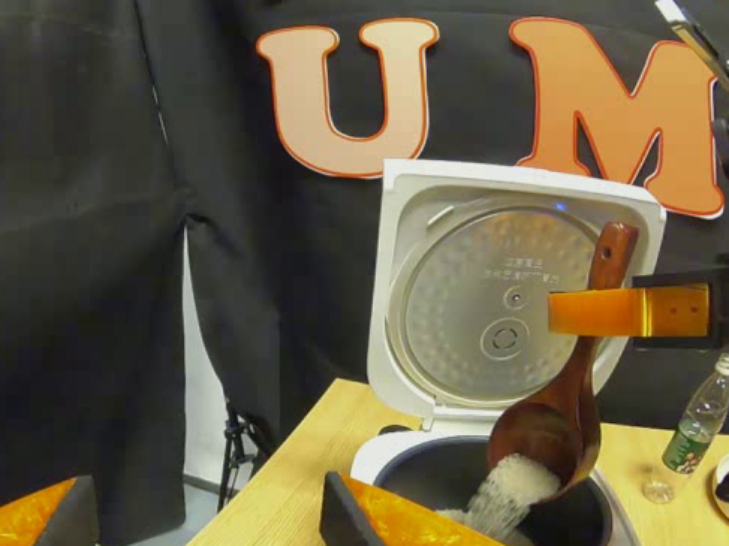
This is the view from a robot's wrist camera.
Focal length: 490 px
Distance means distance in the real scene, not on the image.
Operator: Pixel column 319, row 477 to pixel column 337, row 38, how far? Roughly is fine.
Robot: Approx. 30 inches
Operator: What's the depth to pixel column 307, row 109? Roughly is fine.
Robot: Approx. 32 inches
Operator: Could you tell me how far apart pixel column 397, row 172 and pixel column 165, row 38 really are? Roughly is fine.
Robot: Approx. 30 inches
Operator: Please report the distance between the lens and pixel column 208, row 373. Roughly is fine.
Robot: Approx. 42 inches
